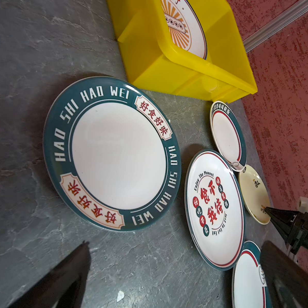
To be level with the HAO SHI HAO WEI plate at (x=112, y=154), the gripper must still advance 12.8cm.
